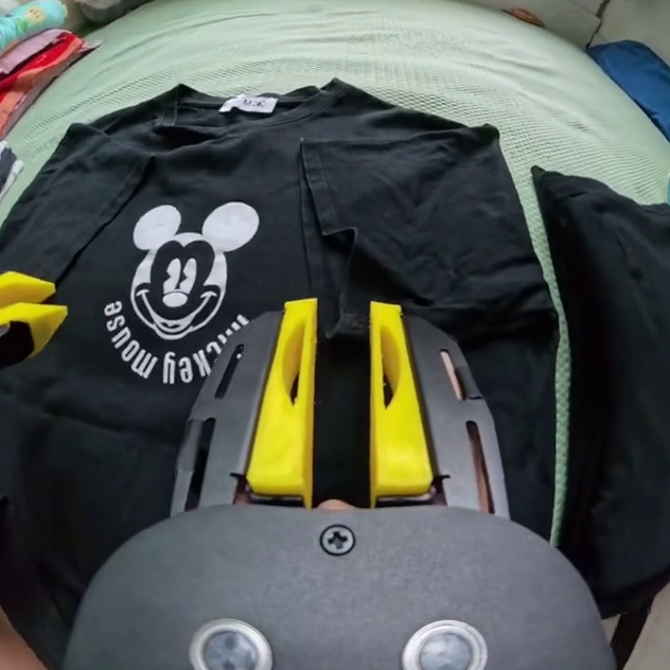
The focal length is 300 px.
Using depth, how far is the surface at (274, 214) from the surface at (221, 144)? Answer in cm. 9.9 centimetres
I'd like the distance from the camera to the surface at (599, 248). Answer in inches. 5.6 inches
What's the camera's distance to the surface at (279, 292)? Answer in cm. 18.8 centimetres
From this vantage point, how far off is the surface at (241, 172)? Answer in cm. 21.9 centimetres
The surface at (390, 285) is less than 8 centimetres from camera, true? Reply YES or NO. NO
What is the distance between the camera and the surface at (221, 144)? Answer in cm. 22.1 centimetres
